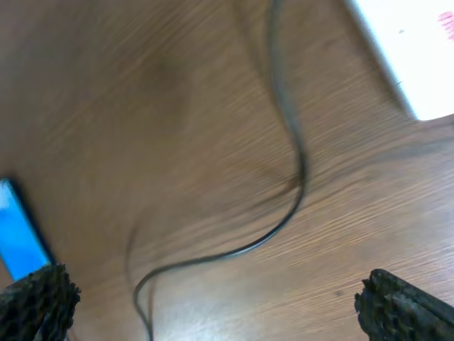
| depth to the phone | 0.355 m |
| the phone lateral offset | 0.243 m left |
